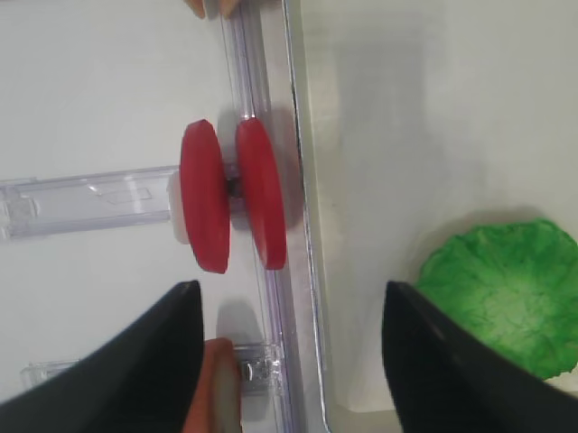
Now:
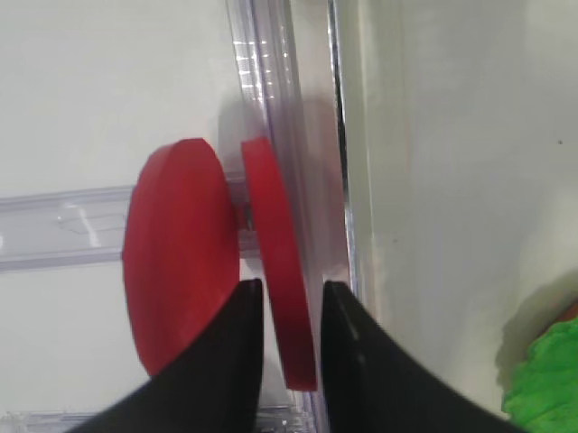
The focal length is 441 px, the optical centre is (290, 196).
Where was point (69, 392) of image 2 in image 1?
[88, 340]
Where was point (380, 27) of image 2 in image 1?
[318, 67]
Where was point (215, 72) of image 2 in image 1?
[217, 92]
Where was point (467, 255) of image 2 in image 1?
[379, 214]
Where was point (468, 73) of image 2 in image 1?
[370, 95]
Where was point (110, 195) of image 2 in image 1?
[139, 175]
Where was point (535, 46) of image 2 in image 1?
[406, 80]
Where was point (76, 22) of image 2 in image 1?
[129, 60]
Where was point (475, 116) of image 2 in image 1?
[376, 121]
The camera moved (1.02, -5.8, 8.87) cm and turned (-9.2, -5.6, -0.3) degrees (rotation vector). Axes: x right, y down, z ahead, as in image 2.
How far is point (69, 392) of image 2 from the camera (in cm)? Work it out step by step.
Same point in image 1: (88, 340)
Lens distortion: small
Without the rotation = (88, 340) rotated by (9.2, 5.6, 0.3) degrees = (144, 260)
Shift in y = 260 − 392 = -132 px
Pixels from centre = 260 − 196 = 64 px
Depth = (focal length × move down − pixels from centre × move ahead) / shift = (441 × (-5.8) − 64 × 8.87) / (-132) = (-2557.8 − 567.68) / (-132) = -3125.48 / (-132) = 23.7 cm
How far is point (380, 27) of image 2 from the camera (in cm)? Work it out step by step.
Same point in image 1: (318, 67)
Lens distortion: small
Without the rotation = (318, 67) rotated by (9.2, 5.6, 0.3) degrees = (366, -16)
Shift in y = -16 − 27 = -43 px
Pixels from centre = -16 − 196 = -212 px
Depth = (focal length × move down − pixels from centre × move ahead) / shift = (441 × (-5.8) − (-212) × 8.87) / (-43) = (-2557.8 − (-1880.44)) / (-43) = -677.36 / (-43) = 15.8 cm
